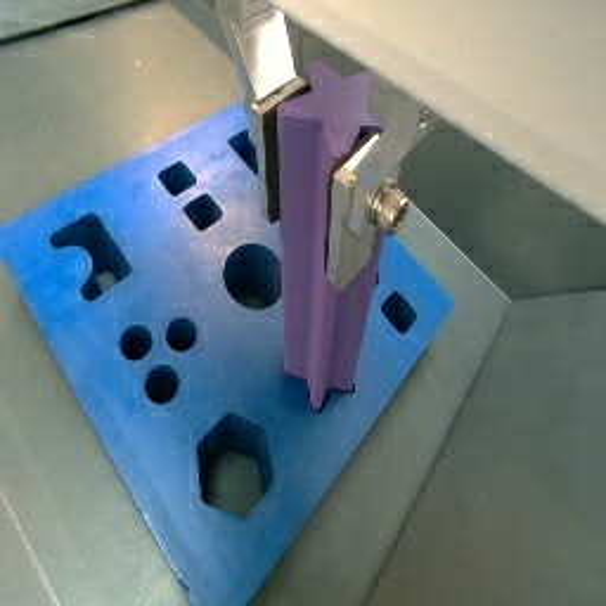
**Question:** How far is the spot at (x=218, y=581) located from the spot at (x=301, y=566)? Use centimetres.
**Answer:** 7.1 centimeters.

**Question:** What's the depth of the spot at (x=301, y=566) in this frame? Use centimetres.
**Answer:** 22.9 centimeters.

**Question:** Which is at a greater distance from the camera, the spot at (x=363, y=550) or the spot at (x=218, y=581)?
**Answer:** The spot at (x=363, y=550).

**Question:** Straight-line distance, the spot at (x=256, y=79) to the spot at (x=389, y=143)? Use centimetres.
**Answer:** 5.2 centimeters.

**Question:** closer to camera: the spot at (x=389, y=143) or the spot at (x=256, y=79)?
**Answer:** The spot at (x=389, y=143).

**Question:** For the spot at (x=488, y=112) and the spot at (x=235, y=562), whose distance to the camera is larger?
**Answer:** The spot at (x=235, y=562).

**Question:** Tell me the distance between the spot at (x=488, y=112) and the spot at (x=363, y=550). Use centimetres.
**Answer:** 22.7 centimeters.

